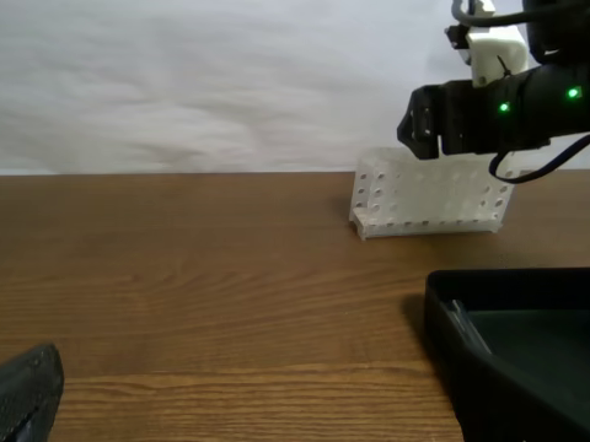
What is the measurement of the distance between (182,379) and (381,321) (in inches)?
7.02

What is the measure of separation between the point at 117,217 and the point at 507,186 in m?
0.469

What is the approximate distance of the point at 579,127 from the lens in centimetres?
29.4

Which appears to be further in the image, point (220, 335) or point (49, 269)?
point (49, 269)

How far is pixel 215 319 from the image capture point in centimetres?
34.6

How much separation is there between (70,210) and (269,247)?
272 mm

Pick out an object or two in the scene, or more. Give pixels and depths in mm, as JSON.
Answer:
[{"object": "perforated white block", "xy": [428, 195], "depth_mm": 471}, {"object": "tray", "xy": [545, 344], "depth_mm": 353}]

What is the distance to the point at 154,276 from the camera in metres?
0.391

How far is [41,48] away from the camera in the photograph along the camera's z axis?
0.498 meters

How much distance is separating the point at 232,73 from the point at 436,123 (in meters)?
0.303

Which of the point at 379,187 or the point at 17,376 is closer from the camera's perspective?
the point at 17,376

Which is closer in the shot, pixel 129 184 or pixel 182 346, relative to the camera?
pixel 182 346

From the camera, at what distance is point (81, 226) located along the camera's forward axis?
1.517 ft

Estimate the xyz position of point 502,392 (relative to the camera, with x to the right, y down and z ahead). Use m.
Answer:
(0.040, 0.034, 0.082)

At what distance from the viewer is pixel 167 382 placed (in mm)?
285

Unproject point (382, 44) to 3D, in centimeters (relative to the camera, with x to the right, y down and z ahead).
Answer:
(12.1, -24.6, 56.8)

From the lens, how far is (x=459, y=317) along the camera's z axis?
1.169 feet

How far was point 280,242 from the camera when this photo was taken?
1.517 ft
